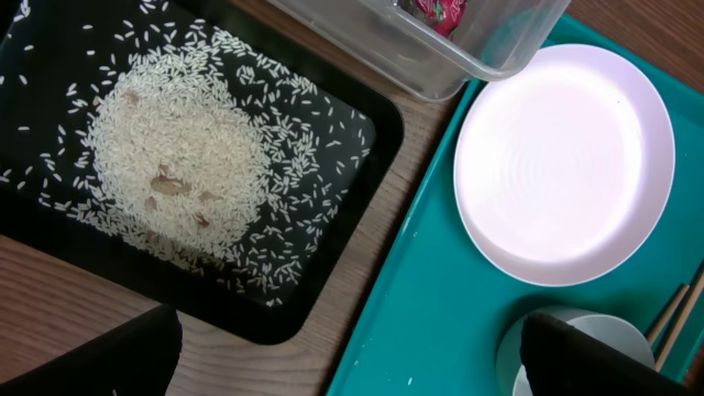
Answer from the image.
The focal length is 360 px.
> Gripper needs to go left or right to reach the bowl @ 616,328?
right
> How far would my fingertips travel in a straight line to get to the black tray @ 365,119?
~199 mm
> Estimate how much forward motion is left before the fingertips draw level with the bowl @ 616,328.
~131 mm
